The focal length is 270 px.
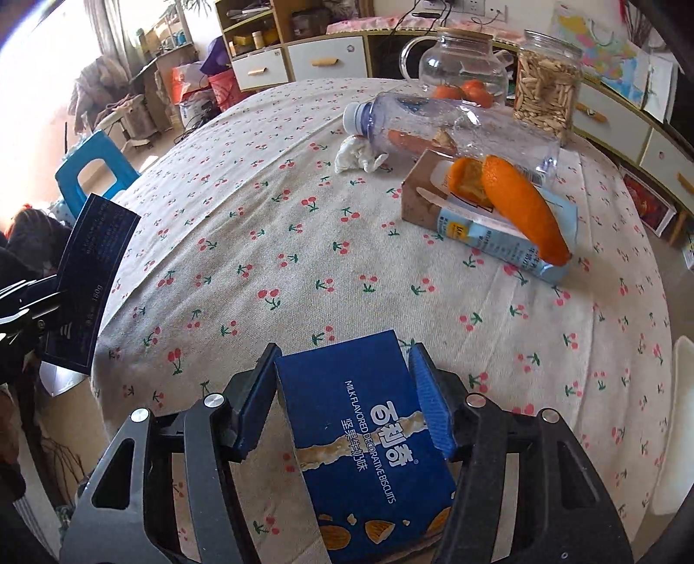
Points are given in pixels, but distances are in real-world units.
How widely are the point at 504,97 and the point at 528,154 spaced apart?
0.234m

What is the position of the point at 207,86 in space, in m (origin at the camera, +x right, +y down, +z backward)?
(-1.002, -1.407, -1.331)

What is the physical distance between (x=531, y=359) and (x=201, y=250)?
0.790ft

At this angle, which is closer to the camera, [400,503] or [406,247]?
[400,503]

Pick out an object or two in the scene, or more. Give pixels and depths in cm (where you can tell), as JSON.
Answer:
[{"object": "cherry-print tablecloth", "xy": [260, 217], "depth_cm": 20.9}, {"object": "crumpled tissue", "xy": [356, 154], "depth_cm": 21.6}, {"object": "blue plastic stool", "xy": [93, 178]}, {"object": "milk carton", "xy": [490, 226], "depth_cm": 14.1}, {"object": "blue biscuit box", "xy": [365, 443], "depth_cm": 8.7}, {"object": "clear plastic bottle", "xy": [456, 126]}]

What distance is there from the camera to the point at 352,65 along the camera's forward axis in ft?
2.497

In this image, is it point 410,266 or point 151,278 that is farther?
point 151,278

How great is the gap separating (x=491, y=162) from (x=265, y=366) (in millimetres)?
162

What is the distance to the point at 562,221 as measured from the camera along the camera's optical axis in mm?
126

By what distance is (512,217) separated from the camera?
125 millimetres

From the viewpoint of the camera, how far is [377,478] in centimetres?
7.8

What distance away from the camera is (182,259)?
0.628 ft

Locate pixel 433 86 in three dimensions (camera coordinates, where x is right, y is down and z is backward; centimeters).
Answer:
(12.5, -28.2, -29.3)

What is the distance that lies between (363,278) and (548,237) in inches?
4.44

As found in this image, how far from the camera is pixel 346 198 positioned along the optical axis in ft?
0.682

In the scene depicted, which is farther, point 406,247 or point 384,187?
point 384,187

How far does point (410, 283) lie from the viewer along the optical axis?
0.156 metres

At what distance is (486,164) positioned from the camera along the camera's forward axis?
13.4cm
